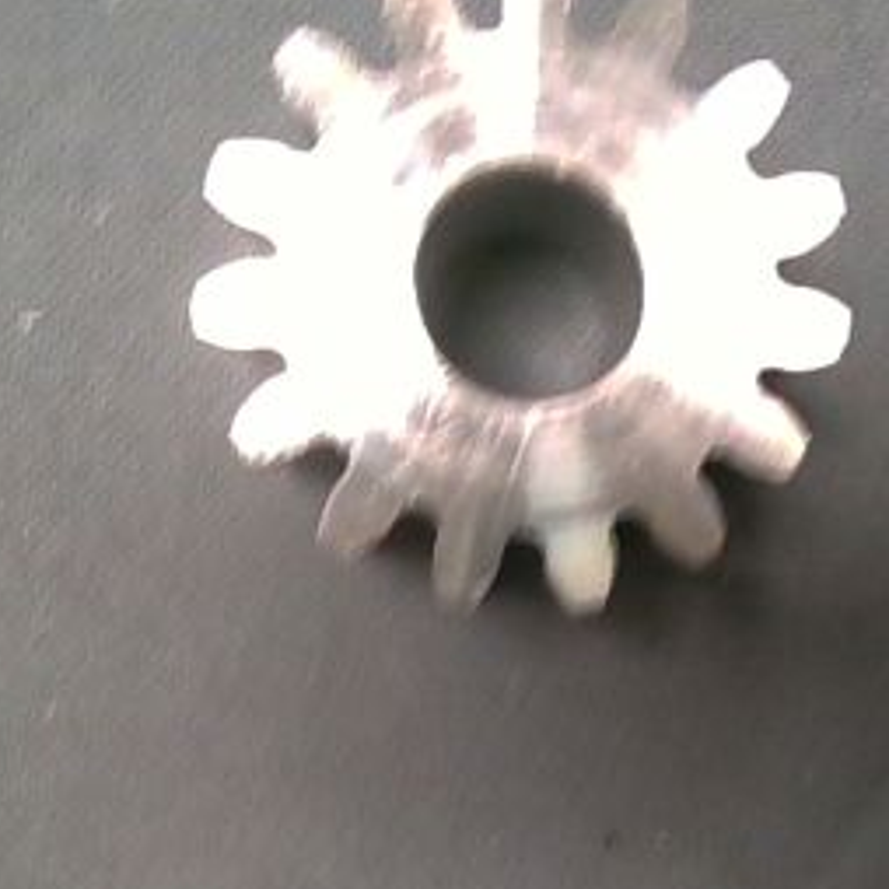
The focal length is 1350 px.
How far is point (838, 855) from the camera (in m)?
0.119
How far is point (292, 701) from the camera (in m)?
0.111
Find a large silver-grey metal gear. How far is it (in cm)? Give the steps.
Pixel: (526, 103)
Endpoints: (237, 141), (760, 386)
Apparent size = √((760 − 237)² + (386 − 141)²) = 578 px
Real size ≈ 4.0 cm
Depth = focal length × real size ÷ apparent size = 1350 × 4.0 ÷ 578 = 9.3 cm
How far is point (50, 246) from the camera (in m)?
0.104
